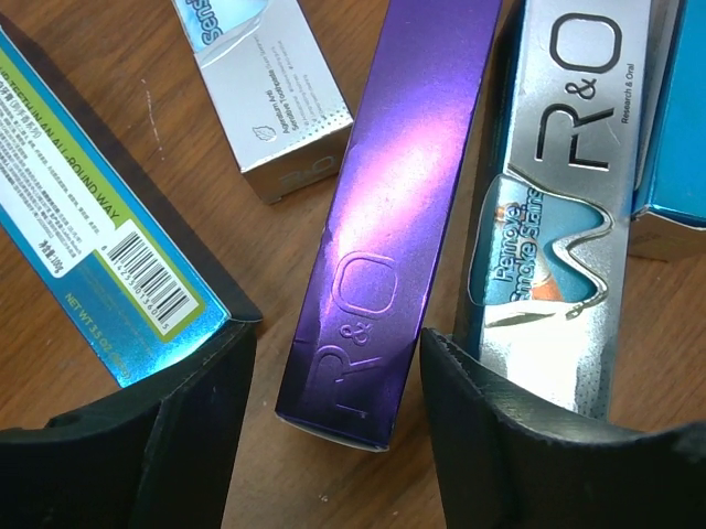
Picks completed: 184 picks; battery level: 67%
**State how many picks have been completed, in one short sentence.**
184 picks have been completed.

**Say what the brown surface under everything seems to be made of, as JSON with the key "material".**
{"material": "wood or wood-look laminate"}

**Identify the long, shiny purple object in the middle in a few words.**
A narrow cardboard carton

**So how far away from us is the glossy purple toothpaste carton located at (396, 198) in this picture? (in inches)**
around 6 in

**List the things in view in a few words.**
Several cartons, a tabletop, black gripper fingers

